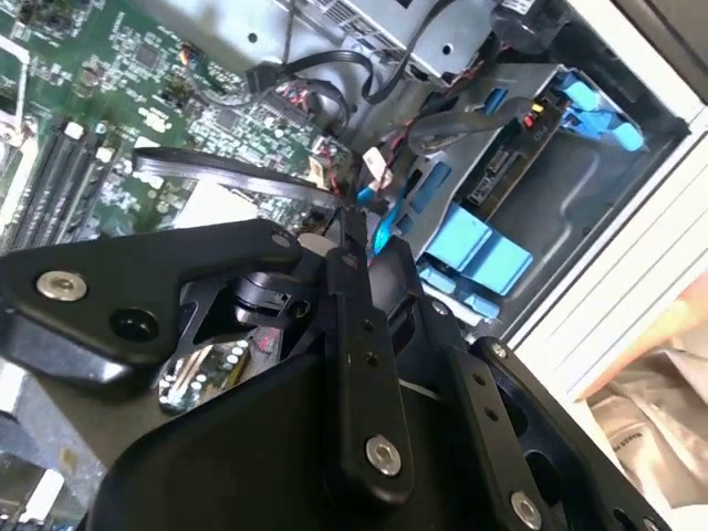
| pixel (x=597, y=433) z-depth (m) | 0.580 |
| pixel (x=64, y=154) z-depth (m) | 0.276 |
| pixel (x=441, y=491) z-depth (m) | 0.070 |
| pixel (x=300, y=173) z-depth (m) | 0.317 |
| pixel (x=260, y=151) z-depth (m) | 0.307 |
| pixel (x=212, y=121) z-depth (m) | 0.293 |
